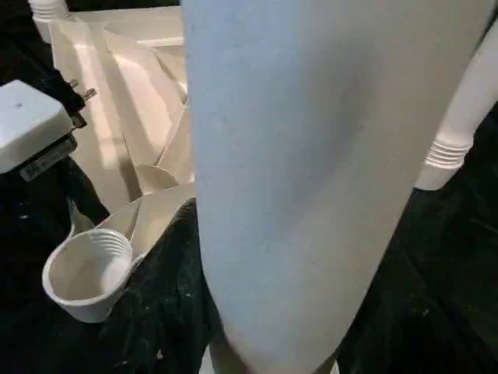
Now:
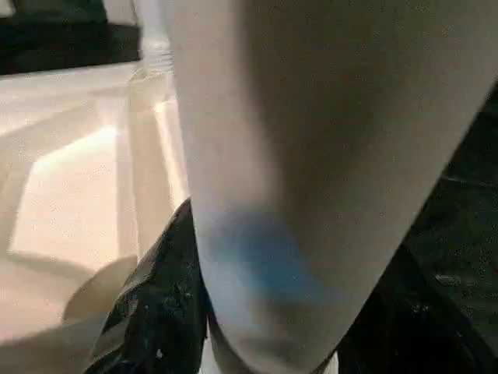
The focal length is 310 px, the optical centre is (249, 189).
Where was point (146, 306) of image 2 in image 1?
on the gripper
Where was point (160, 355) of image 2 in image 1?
on the gripper
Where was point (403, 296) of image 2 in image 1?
on the gripper
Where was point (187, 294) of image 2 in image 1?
on the gripper
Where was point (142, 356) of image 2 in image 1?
on the gripper
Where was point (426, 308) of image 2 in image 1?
on the gripper
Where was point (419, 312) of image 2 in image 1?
on the gripper
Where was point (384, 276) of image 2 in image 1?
on the gripper
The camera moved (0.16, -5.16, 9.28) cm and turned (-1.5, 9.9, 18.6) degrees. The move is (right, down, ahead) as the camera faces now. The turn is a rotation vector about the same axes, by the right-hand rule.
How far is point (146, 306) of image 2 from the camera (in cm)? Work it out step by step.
Match in image 1: it moves with the camera, so can't triangulate
Depth ≈ 6.0 cm
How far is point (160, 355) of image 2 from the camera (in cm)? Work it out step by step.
Match in image 1: it moves with the camera, so can't triangulate
Depth ≈ 5.9 cm
